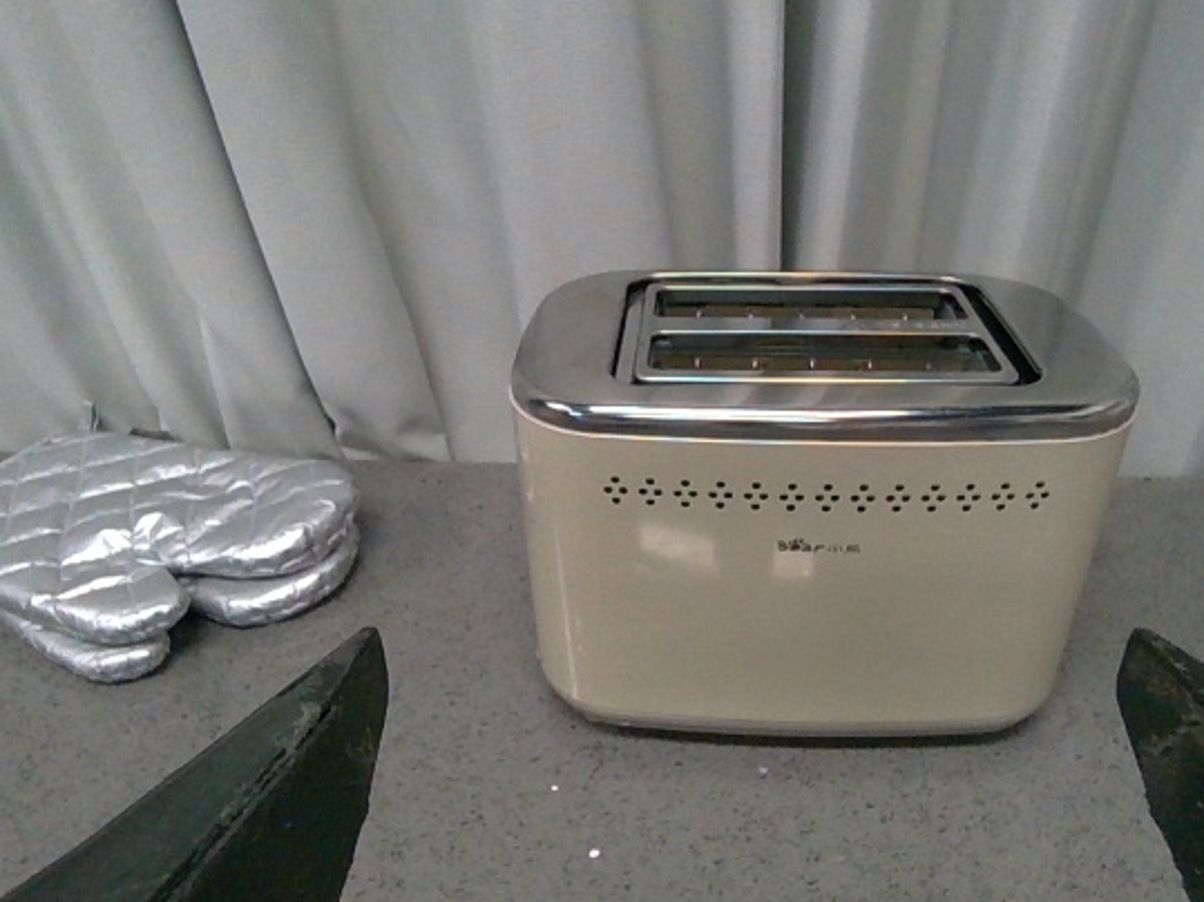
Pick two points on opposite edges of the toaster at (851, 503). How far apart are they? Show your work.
Real size ≈ 23.0 cm
Edges: (526, 503), (1104, 503)
Apparent size = 1104 − 526 = 578 px
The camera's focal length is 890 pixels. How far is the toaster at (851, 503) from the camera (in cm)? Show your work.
Depth = focal length × real size ÷ apparent size = 890 × 23.0 ÷ 578 = 35.4 cm
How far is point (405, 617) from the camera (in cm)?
49.4
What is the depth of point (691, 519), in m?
0.344
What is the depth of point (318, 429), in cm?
62.2
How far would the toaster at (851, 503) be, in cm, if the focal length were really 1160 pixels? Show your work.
Depth = focal length × real size ÷ apparent size = 1160 × 23.0 ÷ 578 = 46.2 cm
